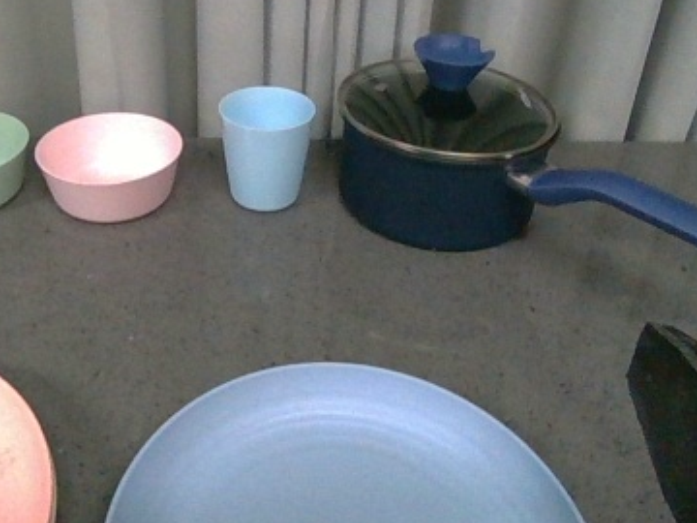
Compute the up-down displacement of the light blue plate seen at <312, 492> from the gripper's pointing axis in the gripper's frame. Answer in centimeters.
down by 26.7 centimeters
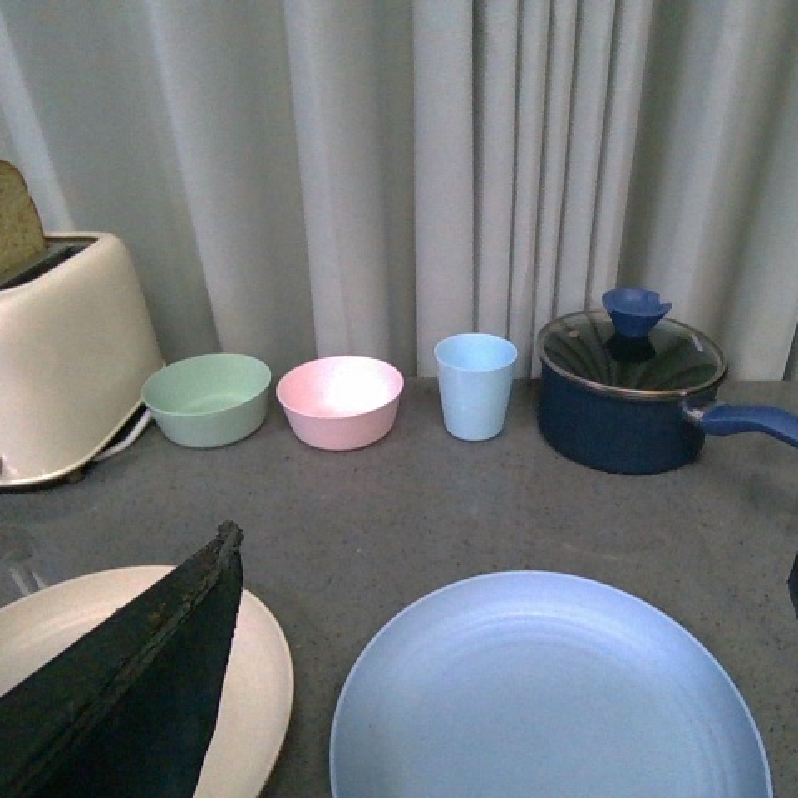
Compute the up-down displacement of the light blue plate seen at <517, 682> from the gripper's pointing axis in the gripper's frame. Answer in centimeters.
down by 26.7 centimeters
